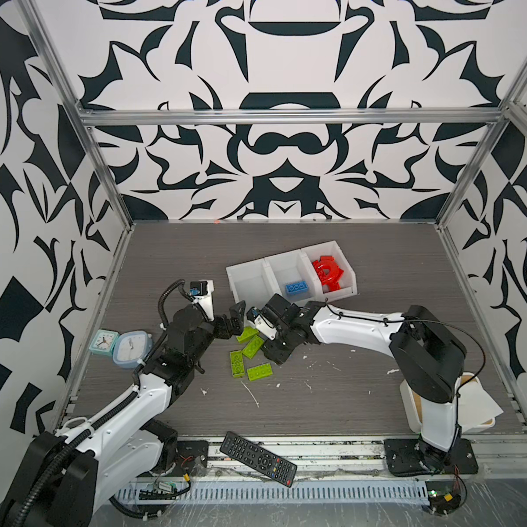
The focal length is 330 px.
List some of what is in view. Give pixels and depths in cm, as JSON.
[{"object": "white cable duct", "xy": [394, 489], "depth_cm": 72.5}, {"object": "small teal alarm clock", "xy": [104, 343], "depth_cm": 91.2}, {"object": "green lego brick", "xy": [262, 371], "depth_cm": 87.9}, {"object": "black remote control", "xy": [277, 468], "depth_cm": 73.2}, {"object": "green lego brick", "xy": [237, 359], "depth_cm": 89.1}]
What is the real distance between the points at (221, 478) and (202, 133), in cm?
91.5
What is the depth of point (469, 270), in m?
1.16
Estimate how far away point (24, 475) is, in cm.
41.7
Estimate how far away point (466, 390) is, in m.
0.78
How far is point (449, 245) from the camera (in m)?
1.25
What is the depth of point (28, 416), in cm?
76.9
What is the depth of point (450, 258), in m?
1.19
